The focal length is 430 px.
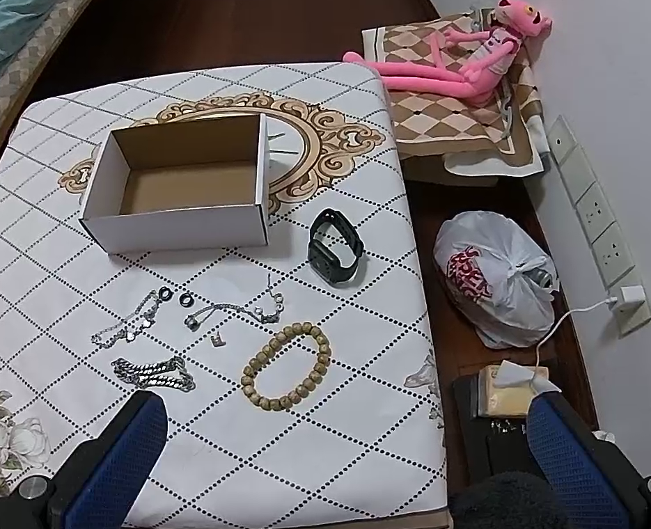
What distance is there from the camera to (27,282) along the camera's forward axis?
0.405 m

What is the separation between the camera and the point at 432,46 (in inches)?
36.64

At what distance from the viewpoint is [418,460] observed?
332mm

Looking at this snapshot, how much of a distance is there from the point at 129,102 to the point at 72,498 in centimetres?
59.8

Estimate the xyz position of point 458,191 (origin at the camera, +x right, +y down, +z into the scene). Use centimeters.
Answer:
(31.7, -17.7, 98.5)

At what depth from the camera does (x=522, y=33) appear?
2.436 feet

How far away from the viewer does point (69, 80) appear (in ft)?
4.153

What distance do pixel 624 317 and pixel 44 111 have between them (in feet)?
3.332

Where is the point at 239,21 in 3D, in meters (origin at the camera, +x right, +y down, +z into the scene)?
(-0.331, -0.912, 1.407)

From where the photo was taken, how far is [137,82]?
563 millimetres

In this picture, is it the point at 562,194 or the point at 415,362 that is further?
the point at 562,194

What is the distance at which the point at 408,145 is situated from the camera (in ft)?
2.670

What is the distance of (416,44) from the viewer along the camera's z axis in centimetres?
95.0

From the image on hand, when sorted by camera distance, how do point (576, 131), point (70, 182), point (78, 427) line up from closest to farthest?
point (78, 427), point (70, 182), point (576, 131)

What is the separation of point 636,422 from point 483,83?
2.442ft

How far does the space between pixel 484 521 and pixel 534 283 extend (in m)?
0.521

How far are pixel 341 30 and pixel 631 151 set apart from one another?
113.6cm

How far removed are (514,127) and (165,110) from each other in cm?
69.2

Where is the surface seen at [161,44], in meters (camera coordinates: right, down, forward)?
(-0.605, -0.800, 1.342)

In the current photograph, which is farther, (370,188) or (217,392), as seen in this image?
(370,188)

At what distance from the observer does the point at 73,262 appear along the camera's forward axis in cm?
41.9

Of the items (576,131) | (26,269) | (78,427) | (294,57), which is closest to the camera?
(78,427)
